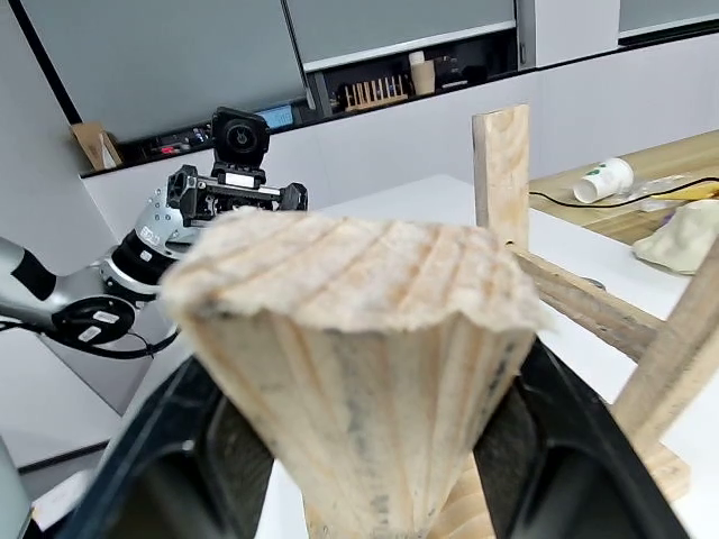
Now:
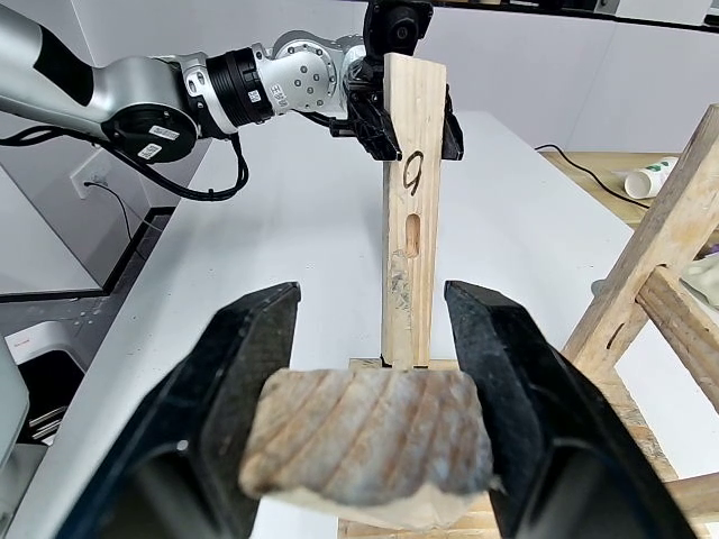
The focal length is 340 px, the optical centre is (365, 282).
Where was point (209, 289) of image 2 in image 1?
hidden
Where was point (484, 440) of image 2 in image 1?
on the gripper
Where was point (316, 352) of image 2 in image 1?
hidden
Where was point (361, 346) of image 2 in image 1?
hidden
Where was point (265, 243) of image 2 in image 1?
hidden
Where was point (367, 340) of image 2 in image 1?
hidden
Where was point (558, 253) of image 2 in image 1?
hidden
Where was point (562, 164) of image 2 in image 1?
hidden
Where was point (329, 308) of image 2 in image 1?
hidden
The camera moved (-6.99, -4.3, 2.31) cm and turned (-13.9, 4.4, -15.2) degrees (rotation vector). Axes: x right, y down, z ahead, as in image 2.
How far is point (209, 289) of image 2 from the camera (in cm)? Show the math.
Same point in image 1: hidden, so can't triangulate
Depth by eye ≈ 40.2 cm
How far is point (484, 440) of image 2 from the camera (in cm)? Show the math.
Same point in image 1: it moves with the camera, so can't triangulate
Depth by eye ≈ 6.5 cm
